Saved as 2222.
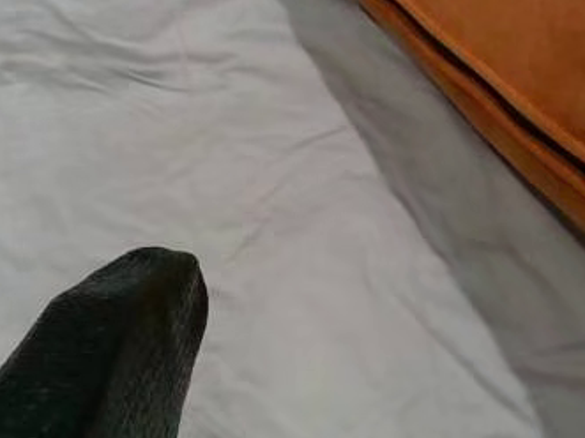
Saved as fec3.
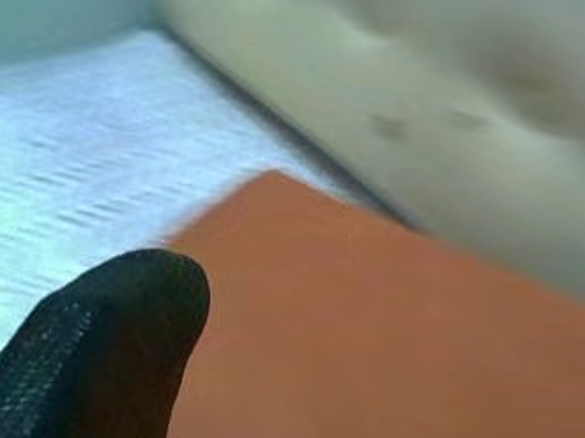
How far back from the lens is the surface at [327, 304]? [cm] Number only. 36.3
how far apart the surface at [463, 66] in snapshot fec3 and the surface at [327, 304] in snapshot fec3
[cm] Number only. 18.4
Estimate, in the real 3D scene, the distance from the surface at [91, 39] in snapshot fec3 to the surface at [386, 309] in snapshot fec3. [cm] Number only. 69.5
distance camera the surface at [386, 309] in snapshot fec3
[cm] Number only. 35.9
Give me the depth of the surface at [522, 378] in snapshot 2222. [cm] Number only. 31.6
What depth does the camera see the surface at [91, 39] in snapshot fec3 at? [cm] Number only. 92.6
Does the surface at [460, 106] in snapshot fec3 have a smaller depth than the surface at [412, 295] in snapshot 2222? Nope.
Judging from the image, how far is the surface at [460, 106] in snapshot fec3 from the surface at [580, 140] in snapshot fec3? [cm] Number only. 10.4
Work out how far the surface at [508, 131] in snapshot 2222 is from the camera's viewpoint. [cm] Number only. 27.6
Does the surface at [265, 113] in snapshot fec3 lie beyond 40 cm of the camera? Yep.
